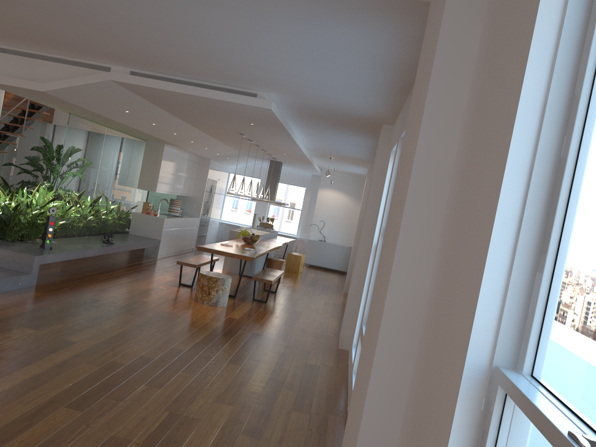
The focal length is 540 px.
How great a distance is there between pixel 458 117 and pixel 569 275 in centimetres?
85

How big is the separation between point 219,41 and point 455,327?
352 centimetres

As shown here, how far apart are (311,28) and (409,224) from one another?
217 cm

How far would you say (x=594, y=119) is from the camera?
0.99m

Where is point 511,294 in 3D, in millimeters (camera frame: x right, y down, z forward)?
(429, 142, 1087)

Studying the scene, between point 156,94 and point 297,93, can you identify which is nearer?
point 297,93

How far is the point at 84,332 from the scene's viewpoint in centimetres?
522

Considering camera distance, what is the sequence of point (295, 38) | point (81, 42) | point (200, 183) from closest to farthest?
1. point (295, 38)
2. point (81, 42)
3. point (200, 183)

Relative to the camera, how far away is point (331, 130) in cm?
771

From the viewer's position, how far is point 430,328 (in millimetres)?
1554

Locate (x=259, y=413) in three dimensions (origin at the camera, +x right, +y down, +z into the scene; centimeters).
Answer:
(-29, 142, 407)

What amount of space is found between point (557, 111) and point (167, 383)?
3887 mm

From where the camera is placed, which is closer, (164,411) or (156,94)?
(164,411)

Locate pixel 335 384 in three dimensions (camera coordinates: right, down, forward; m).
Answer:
(0.35, 1.51, 5.09)

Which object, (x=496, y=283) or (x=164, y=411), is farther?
(x=164, y=411)

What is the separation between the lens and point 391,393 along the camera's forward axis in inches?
68.2

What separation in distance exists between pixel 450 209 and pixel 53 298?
5.73m

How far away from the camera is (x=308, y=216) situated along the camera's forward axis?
15.6 metres

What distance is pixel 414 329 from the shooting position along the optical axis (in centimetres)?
172

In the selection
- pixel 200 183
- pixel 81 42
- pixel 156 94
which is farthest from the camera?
pixel 200 183

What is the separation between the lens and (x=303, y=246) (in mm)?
15634

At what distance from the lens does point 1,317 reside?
5.16m

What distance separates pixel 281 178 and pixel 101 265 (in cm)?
766
